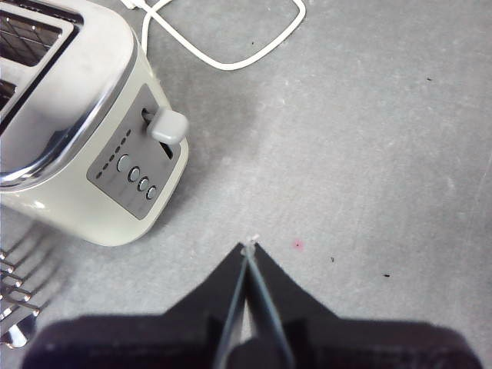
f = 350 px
1. To aim at the toaster at pixel [94, 145], where should the TCP go, across and up or down? Report lengths in cm. Leave out the unit. Use signs: + is left and up.
(10.3, 1.3)
2. Would you say the grey button at pixel [152, 191] is less than 27 centimetres from the gripper's fingertips? Yes or no?
yes
3. Is the gripper going to be short of the toaster at pixel [94, 145] even after moving 25 centimetres in the direction it points? Yes or no?
no
